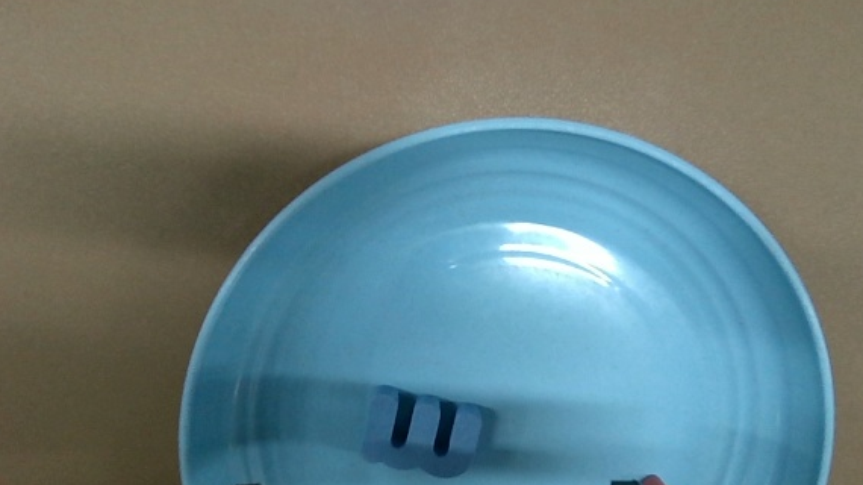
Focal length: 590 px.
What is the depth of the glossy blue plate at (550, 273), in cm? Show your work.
Real size ≈ 19.1 cm
Edges: (188, 378), (830, 378)
Apparent size = 830 - 188 = 642 px
Distance = focal length * real size / apparent size = 590 * 19.1 / 642 = 17.6 cm
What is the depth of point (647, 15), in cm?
18.4
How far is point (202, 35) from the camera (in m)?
0.175
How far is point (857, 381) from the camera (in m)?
0.209
